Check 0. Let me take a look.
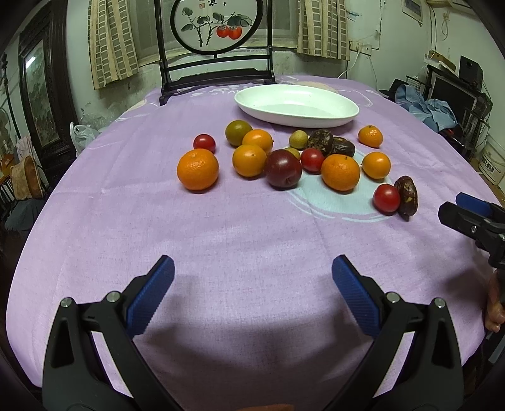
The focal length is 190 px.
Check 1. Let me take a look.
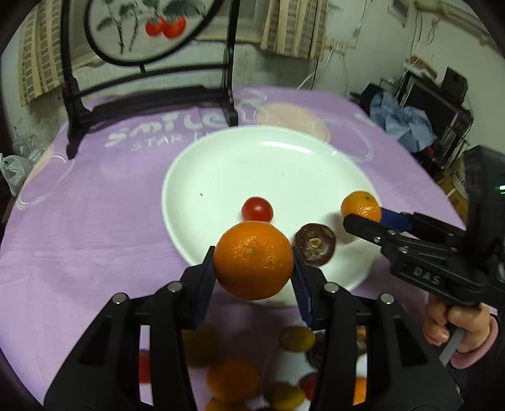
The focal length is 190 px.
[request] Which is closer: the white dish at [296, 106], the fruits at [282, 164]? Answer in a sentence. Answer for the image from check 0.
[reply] The fruits are closer to the camera.
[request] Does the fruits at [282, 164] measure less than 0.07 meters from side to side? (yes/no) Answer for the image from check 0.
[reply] Yes.
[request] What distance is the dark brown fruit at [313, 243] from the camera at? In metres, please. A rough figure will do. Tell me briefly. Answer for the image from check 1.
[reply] 0.16 meters.
